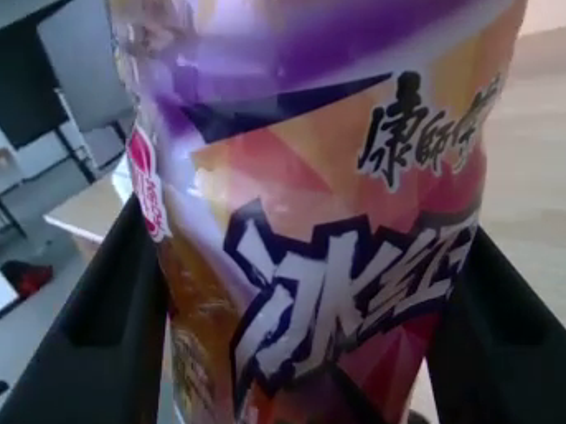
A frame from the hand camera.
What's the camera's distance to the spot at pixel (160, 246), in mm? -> 85 mm.
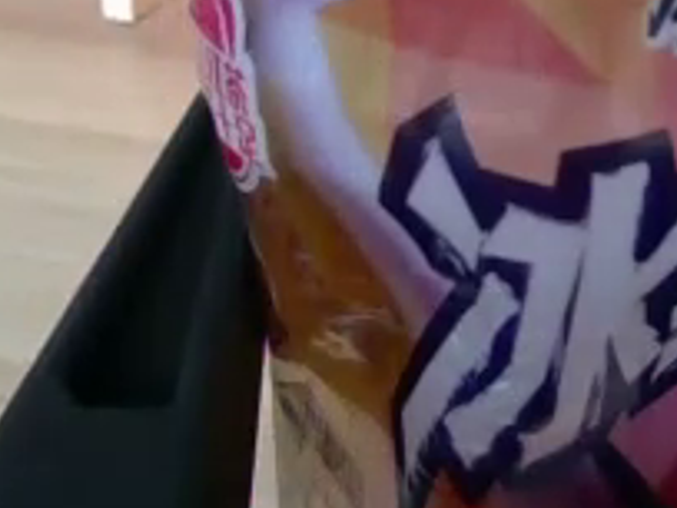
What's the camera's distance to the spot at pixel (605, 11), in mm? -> 68 mm.
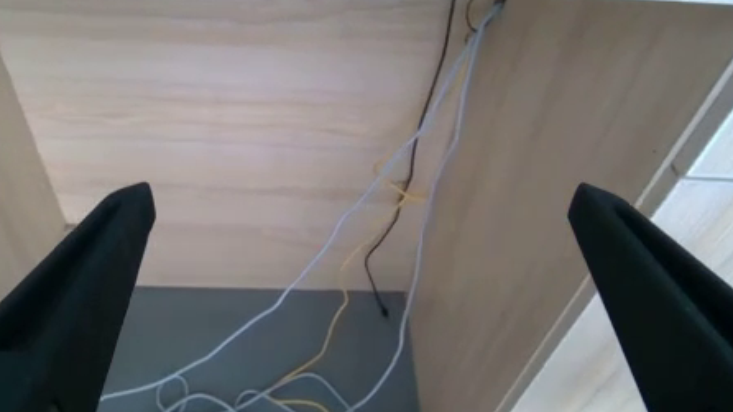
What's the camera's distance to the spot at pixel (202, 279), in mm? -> 1236 mm.
